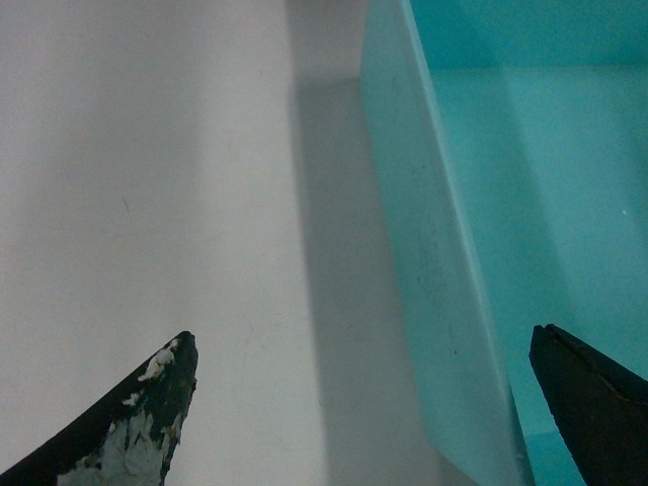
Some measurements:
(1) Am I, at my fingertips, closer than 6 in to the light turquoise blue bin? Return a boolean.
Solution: False
